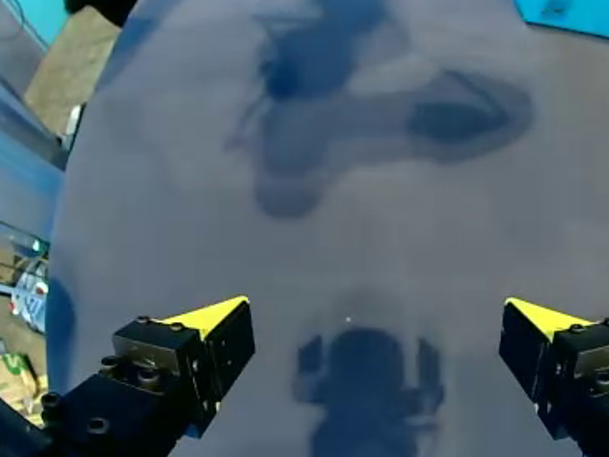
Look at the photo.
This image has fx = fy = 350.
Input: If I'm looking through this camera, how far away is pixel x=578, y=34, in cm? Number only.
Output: 33.2
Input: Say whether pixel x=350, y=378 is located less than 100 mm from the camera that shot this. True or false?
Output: false
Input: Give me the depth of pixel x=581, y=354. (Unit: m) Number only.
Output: 0.058
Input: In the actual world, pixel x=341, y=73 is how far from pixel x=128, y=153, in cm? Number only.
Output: 28.3
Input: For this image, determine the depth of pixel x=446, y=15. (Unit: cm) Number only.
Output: 37.2
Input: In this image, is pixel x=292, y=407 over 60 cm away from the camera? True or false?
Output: false
